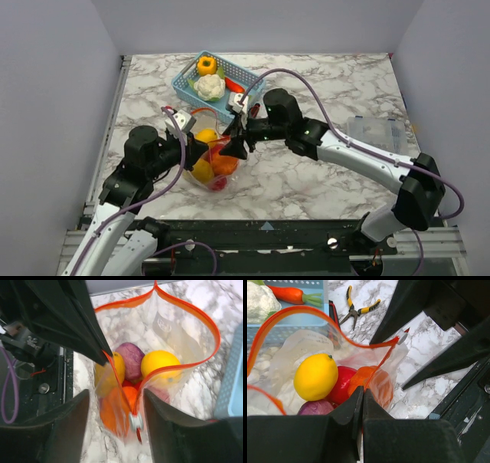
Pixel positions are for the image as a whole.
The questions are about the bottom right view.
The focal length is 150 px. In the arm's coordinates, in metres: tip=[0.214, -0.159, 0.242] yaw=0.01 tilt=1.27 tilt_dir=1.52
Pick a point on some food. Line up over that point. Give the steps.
Food: pixel (315, 376)
Spot straight below the gripper: (349, 416)
Offset right in the picture ≈ -0.061 m
Offset up in the picture ≈ 0.038 m
Picture right, in the arm's axes = (cos(yaw), sin(yaw)) = (cos(0.01), sin(0.01)) = (1.000, 0.010)
Picture up, in the arm's axes = (-sin(yaw), cos(yaw)) = (-0.010, 1.000)
Move = offset right · picture right + offset up · picture up = -0.061 · (1.000, 0.010) + 0.038 · (-0.010, 1.000) = (-0.061, 0.037) m
New position = tip + move = (0.214, -0.159) + (-0.061, 0.037) = (0.153, -0.122) m
Length of the move = √((-0.061)² + 0.037²) = 0.071 m
Lined up before moving (within 0.02 m)? 0.071 ≥ 0.02, so no
